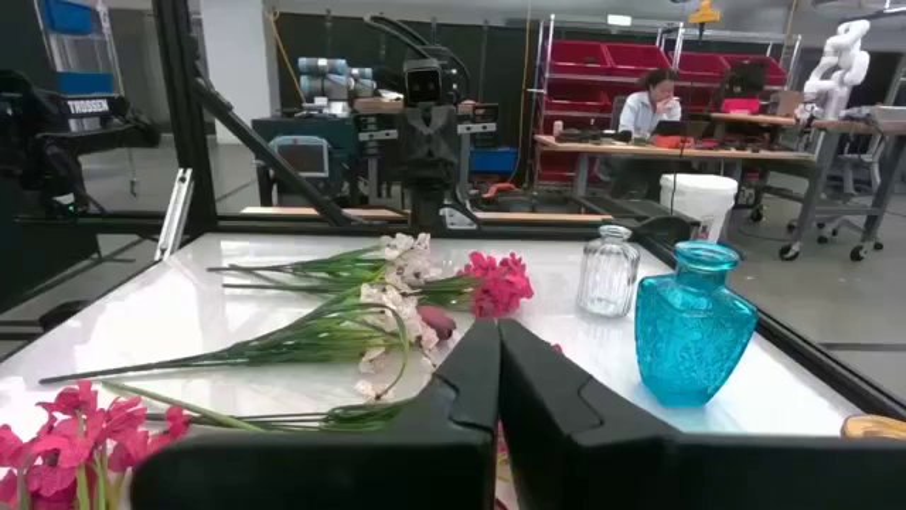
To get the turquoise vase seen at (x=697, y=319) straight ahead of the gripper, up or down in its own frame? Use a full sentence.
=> For pointing at the turquoise vase seen at (x=697, y=319), the required vertical shift in the gripper's frame is down.
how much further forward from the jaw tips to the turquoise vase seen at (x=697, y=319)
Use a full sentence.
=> Along the tool axis, the turquoise vase seen at (x=697, y=319) sits beyond the tool tip by 20.0 cm.
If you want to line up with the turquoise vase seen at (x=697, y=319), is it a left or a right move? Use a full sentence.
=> Horizontally, the turquoise vase seen at (x=697, y=319) is offset from the gripper to the right.
